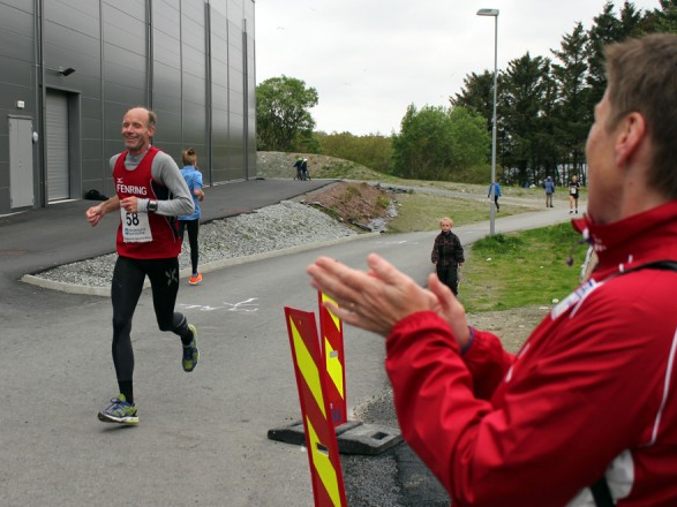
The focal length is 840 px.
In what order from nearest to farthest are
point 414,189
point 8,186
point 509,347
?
1. point 509,347
2. point 8,186
3. point 414,189

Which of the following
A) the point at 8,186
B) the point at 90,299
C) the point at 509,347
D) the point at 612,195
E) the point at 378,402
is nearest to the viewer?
the point at 612,195

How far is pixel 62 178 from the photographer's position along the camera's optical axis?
29.3 meters

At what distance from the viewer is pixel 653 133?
1.60 metres

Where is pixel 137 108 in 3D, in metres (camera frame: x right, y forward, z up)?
(-1.64, 6.85, 1.18)

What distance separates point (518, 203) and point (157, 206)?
4810 centimetres

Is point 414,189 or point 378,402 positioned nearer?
point 378,402

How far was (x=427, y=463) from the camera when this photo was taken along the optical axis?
1.69 metres

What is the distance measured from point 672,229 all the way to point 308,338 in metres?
2.55

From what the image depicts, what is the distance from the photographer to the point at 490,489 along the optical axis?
1532 millimetres

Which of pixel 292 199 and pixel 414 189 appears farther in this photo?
pixel 414 189

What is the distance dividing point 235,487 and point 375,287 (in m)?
3.61

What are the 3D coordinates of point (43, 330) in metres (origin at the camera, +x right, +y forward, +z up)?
(-3.60, 10.21, -0.94)

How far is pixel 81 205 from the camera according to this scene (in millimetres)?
28057

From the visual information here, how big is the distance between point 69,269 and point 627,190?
1428 cm

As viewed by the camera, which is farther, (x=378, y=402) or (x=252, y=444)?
(x=378, y=402)

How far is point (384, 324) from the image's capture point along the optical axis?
178 centimetres

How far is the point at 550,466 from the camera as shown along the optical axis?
4.85 ft

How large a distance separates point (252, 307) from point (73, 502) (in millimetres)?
7793

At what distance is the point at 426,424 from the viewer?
5.34 ft

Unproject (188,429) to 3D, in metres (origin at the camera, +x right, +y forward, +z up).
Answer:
(-1.12, 6.25, -1.31)

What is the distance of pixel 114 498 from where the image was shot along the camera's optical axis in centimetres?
484

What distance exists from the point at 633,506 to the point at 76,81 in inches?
1183
